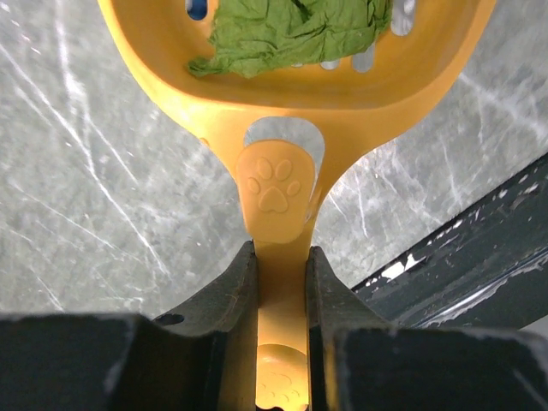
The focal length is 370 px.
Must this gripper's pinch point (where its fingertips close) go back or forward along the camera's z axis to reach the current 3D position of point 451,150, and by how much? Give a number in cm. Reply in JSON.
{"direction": "forward", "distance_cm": 9.6}

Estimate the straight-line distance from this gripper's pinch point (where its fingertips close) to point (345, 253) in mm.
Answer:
159

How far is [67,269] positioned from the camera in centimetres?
36.1

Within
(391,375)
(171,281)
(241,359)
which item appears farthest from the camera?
(171,281)

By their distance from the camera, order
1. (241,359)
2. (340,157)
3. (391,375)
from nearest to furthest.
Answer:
(391,375) → (241,359) → (340,157)

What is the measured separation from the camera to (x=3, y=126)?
303 millimetres

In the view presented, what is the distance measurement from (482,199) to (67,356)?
280mm

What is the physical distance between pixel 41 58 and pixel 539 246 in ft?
1.271

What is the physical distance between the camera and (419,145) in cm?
24.8

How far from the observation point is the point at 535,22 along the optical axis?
0.668 feet

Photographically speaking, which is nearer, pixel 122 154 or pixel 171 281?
pixel 122 154

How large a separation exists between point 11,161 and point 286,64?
300mm

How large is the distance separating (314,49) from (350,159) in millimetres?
33

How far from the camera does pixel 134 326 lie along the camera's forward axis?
0.038 m

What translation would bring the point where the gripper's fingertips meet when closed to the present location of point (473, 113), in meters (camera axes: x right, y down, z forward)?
(0.125, -0.079, 0.083)

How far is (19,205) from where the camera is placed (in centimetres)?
33.5

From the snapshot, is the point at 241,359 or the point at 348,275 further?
the point at 348,275

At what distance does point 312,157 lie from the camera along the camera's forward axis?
10.4 cm

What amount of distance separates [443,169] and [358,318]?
210 mm

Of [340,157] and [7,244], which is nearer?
[340,157]

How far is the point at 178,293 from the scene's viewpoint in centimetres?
35.0

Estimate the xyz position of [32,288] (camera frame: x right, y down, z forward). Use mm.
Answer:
(-236, 82, 381)

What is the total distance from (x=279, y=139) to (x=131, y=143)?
216 millimetres

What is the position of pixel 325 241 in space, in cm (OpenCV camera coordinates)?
(4.2, 2.9, 29.6)

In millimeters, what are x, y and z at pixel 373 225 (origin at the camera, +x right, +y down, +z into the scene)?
(78, 16, 282)

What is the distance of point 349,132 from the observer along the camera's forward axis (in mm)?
102

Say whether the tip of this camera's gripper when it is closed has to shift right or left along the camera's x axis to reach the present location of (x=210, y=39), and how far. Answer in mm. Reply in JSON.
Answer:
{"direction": "left", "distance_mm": 25}
